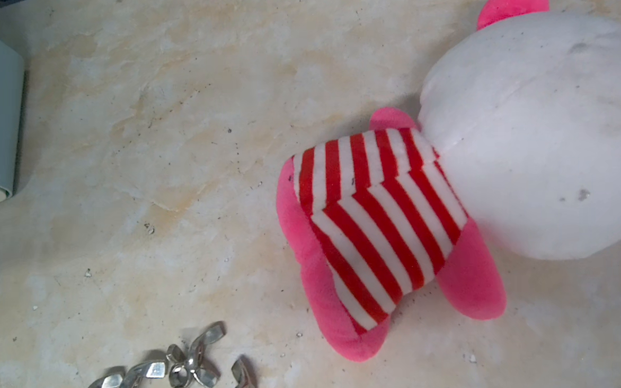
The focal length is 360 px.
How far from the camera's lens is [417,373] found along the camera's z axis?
184 mm

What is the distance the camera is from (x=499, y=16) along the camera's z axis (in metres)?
0.193

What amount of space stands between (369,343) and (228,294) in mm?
104

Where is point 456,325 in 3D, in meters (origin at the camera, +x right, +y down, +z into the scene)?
(0.082, 0.068, 0.188)

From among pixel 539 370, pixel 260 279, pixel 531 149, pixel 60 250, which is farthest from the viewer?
pixel 60 250

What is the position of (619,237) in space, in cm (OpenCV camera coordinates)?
(13.1, 1.7, 14.1)

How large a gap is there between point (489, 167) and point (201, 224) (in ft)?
0.620

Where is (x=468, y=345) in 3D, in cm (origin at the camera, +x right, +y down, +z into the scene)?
(8.6, 7.7, 18.2)

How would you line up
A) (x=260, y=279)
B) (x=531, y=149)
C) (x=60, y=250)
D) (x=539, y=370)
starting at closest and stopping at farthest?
(x=531, y=149)
(x=539, y=370)
(x=260, y=279)
(x=60, y=250)

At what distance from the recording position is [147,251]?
10.25 inches

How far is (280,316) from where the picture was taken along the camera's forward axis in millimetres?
217

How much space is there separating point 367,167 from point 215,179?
14.4cm

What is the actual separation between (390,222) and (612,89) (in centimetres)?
9.7

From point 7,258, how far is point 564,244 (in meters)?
0.376

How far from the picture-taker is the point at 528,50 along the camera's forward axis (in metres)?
0.150

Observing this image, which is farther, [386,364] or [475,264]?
[386,364]

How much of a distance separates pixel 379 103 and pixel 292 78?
0.070 meters

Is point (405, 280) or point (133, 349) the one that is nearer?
point (405, 280)

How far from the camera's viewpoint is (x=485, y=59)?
159 mm

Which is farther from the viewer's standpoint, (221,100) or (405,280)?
(221,100)

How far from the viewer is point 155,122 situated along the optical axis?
30.1 cm

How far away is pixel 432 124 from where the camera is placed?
6.46 inches

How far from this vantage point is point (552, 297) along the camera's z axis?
180 mm
